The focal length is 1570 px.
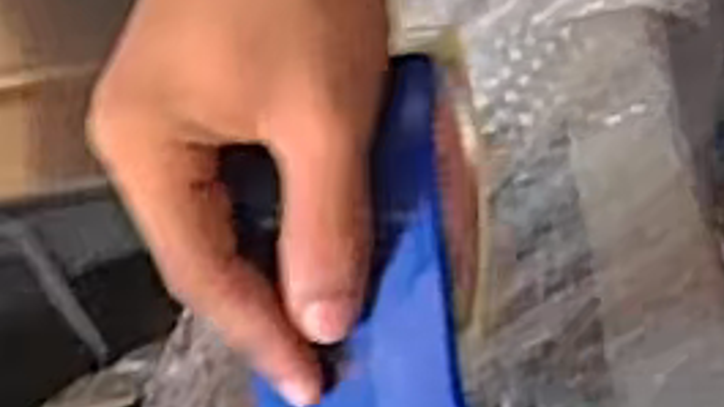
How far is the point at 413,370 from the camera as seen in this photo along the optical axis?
437 mm

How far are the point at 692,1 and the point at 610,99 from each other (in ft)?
0.189

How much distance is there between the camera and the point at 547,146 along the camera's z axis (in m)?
0.615

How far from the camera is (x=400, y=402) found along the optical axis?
1.436ft

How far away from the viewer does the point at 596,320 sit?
1.794ft

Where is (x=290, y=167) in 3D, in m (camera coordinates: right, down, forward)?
(-0.019, -0.009, 0.416)

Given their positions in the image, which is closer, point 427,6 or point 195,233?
point 195,233

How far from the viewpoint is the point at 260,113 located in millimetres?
416

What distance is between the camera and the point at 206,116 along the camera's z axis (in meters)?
0.415

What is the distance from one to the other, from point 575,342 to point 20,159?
0.296 meters

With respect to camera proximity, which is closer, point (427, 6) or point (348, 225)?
point (348, 225)

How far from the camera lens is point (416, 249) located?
1.443 feet

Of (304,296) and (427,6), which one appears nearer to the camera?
(304,296)

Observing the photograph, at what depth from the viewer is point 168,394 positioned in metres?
0.534

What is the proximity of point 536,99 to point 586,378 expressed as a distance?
0.463 feet

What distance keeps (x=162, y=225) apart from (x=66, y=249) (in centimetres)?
21.9

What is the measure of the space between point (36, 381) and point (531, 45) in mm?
237

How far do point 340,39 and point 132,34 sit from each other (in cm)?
5.5

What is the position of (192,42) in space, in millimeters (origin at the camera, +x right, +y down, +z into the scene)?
(-45, -43, 418)

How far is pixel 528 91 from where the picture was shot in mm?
630

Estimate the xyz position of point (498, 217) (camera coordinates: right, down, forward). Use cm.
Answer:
(5.1, 0.5, 59.0)
